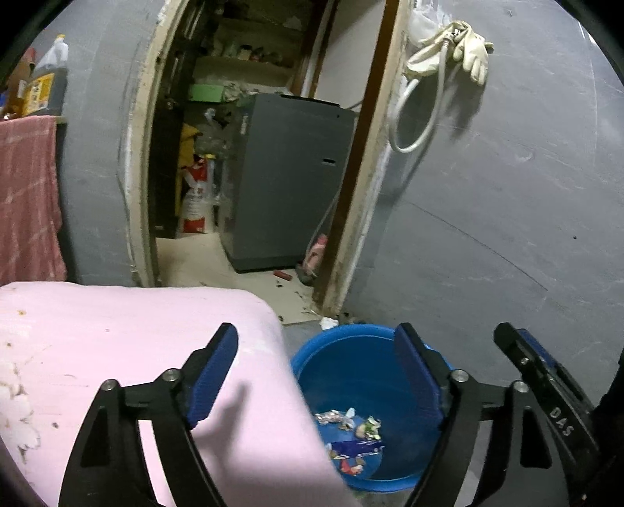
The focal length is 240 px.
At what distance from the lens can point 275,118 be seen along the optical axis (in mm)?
833

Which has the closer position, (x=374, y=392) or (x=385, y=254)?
(x=374, y=392)

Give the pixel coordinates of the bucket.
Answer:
(394, 480)

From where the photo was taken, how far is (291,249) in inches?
47.81

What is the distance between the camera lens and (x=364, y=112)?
71.2 centimetres

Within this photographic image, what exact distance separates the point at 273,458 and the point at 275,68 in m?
2.067

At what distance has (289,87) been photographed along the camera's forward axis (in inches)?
58.52

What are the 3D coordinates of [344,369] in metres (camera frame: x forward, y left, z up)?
(0.404, -0.056, -0.194)

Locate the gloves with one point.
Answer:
(474,43)

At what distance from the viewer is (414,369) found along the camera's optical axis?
8.5 cm

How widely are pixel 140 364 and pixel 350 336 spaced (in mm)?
302

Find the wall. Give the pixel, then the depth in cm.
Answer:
(507,195), 43.7 cm

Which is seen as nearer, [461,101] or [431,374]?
[431,374]

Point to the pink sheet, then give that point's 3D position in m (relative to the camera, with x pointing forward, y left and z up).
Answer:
(117, 343), at (0.150, 0.175, -0.072)

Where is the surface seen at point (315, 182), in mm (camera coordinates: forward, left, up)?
(1075, -8, 376)

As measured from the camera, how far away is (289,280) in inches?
47.52

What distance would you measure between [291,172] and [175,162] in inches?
28.79

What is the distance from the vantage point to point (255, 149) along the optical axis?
0.870 meters

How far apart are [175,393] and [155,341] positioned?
5.65 inches

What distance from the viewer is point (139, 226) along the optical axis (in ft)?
1.714

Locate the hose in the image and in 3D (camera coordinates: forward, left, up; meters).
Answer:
(394, 122), at (0.535, -0.215, 0.375)

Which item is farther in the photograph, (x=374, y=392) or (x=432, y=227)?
(x=432, y=227)
